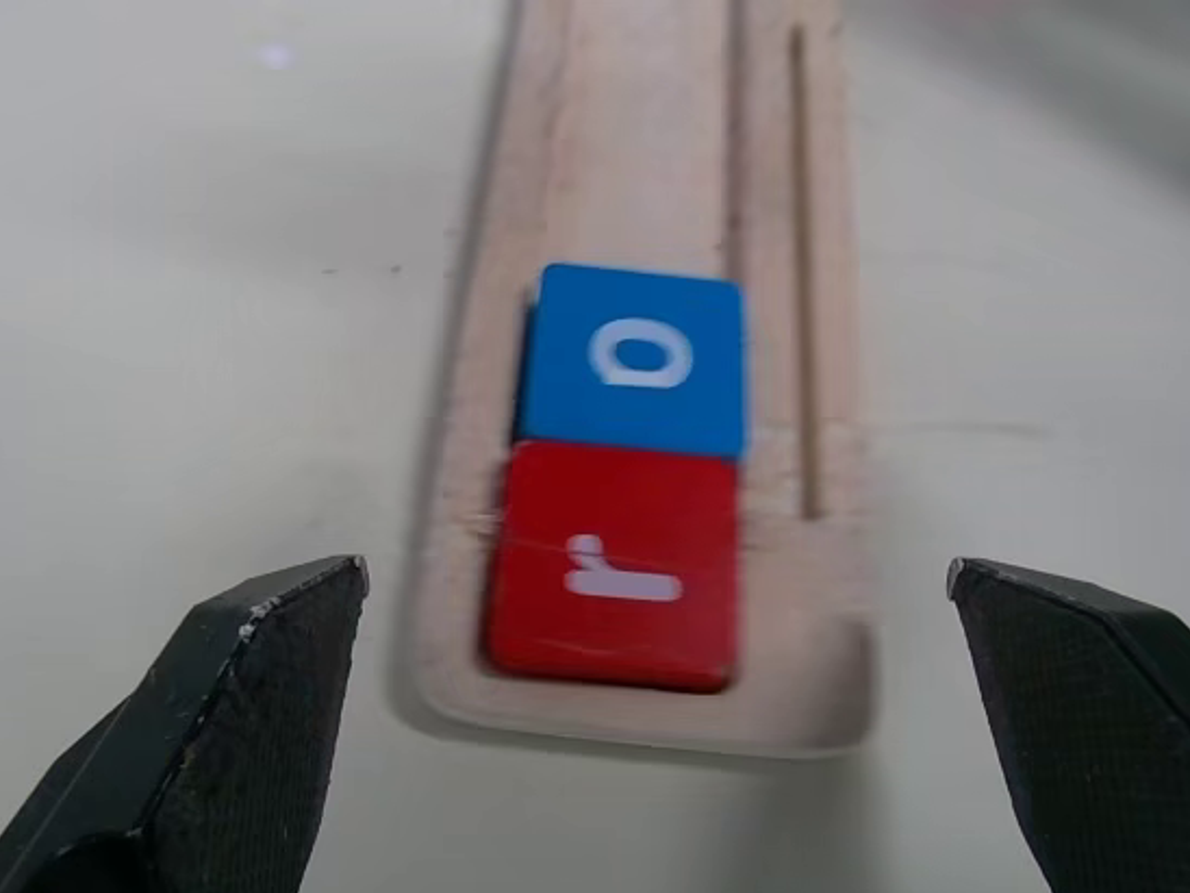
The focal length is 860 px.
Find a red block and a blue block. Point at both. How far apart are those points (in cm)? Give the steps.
Red block: pixel (613, 585), depth ≈ 10.6 cm
Blue block: pixel (637, 353), depth ≈ 12.0 cm
Gap in the image plane ≈ 3.2 cm
Depth gap = 12.0 − 10.6 = 1.4 cm
Total distance = √(gap in the image plane² + depth gap²) = √(3.2² + 1.4²) = 3.5 cm
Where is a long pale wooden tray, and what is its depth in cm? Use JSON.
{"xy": [672, 140], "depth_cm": 14.5}
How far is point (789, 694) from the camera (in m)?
0.11
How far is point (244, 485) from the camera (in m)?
0.11
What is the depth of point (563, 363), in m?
0.12
